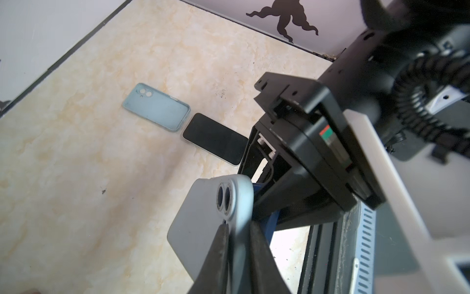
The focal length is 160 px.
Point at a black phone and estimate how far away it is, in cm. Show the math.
Position in the image: (204, 132)
Opposite edges: (209, 152), (223, 125)
Size in the image = sqrt((223 - 209)**2 + (152 - 125)**2) = 30 px
Actual size ~ 6.9 cm
Distance = focal length * actual size / size in the image = 160 * 6.9 / 30 = 36.8 cm
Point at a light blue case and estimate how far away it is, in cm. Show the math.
Position in the image: (154, 105)
Opposite edges: (130, 93), (184, 120)
Size in the image = sqrt((184 - 130)**2 + (120 - 93)**2) = 60 px
Actual size ~ 15.4 cm
Distance = focal length * actual size / size in the image = 160 * 15.4 / 60 = 41.1 cm
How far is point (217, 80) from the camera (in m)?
0.455
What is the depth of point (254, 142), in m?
0.132
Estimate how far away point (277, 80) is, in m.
0.099
